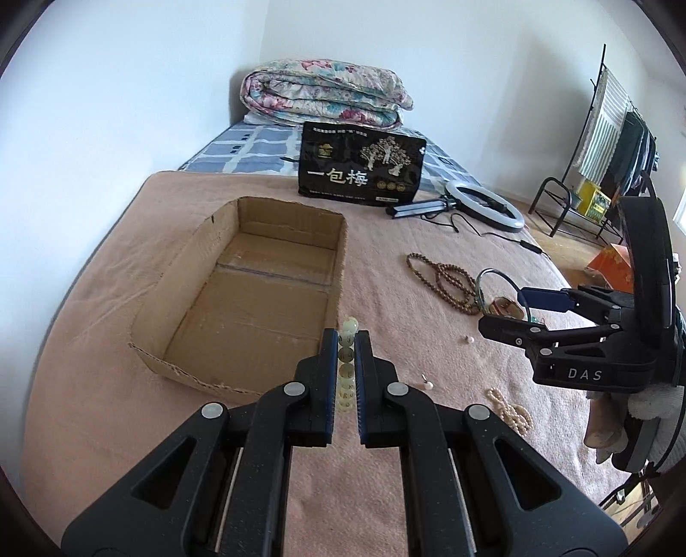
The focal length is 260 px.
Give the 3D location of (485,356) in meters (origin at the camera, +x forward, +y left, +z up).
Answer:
(0.291, -0.181, -0.110)

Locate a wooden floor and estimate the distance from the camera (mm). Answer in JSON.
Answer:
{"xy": [553, 240], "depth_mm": 1471}

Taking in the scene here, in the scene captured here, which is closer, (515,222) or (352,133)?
(352,133)

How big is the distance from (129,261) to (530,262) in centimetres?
76.0

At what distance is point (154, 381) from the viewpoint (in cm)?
19.5

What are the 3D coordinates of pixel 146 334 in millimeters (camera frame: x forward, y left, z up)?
(187, 181, -59)

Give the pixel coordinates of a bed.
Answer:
[107,274]

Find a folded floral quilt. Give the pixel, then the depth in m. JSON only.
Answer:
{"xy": [326, 92], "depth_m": 0.925}

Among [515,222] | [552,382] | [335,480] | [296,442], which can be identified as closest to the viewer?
[296,442]

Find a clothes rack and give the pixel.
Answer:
(617,124)

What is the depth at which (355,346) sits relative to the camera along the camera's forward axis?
0.11m

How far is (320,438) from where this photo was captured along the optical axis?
2.41 inches

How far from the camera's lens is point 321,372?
84 mm

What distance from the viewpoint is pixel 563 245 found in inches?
57.61

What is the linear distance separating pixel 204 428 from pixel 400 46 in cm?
176.8

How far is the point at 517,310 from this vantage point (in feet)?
1.13

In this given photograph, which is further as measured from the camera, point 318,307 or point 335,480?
point 318,307

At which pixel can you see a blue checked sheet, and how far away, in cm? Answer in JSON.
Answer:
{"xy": [257, 148], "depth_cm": 73.0}

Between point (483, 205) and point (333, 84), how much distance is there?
2.498 ft

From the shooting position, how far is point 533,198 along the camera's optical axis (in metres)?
1.87

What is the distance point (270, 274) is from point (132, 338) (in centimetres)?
19.1

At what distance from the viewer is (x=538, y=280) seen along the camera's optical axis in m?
0.44
